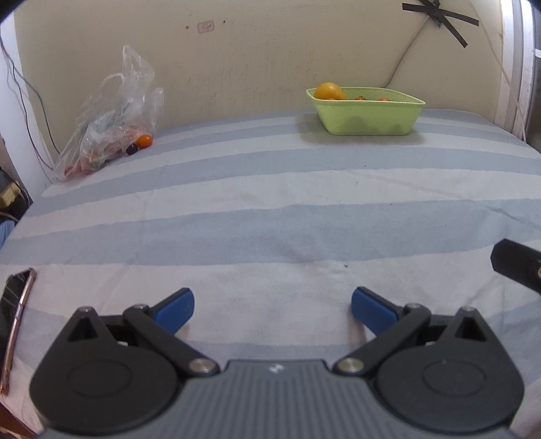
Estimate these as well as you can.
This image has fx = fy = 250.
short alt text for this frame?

Gripper over a striped bed

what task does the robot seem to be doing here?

It may be putting the orange fruit into the green basket, but one frame doesn't make that certain.

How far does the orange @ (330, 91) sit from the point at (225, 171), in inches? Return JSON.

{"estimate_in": 9.3}

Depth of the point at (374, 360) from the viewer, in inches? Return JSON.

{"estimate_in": 2.3}

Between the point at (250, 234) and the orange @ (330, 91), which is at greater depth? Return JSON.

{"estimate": "orange @ (330, 91)"}

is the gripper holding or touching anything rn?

No, there's nothing between the fingers.

